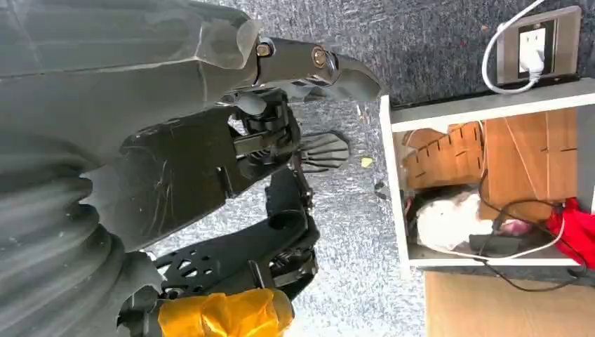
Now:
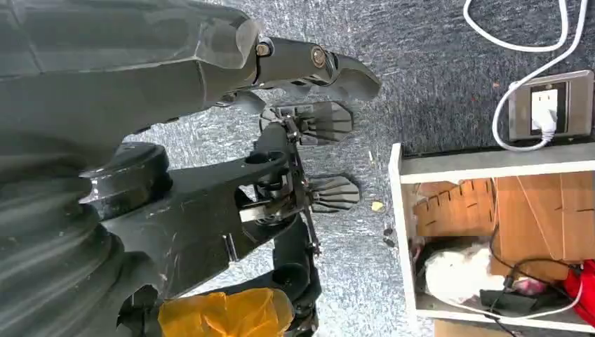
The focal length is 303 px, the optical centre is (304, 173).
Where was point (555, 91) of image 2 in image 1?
[543, 30]
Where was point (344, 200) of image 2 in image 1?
[334, 158]
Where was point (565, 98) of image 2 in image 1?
[553, 37]
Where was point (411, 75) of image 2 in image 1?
[398, 21]
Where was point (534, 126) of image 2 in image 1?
[521, 69]
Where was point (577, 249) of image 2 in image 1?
[560, 188]
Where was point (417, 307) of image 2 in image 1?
[409, 257]
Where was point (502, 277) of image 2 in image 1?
[490, 221]
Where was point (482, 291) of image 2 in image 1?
[471, 236]
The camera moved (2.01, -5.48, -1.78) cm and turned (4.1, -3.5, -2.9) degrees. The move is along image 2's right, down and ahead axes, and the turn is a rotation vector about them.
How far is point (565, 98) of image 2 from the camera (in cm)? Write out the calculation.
In image 1: (553, 37)
Lens distortion: small
Without the rotation = (553, 37) rotated by (-4.1, 3.5, 2.9) degrees = (584, 69)
Disparity in y = 69 - 98 = -29 px
Pixels from centre = 69 - 173 = -104 px
Depth = (focal length · move down - pixels from centre · move ahead) / disparity = (303 · (-5.48) - (-104) · (-1.78)) / (-29) = (-1660.44 - 185.12) / (-29) = -1845.56 / (-29) = 63.6 cm
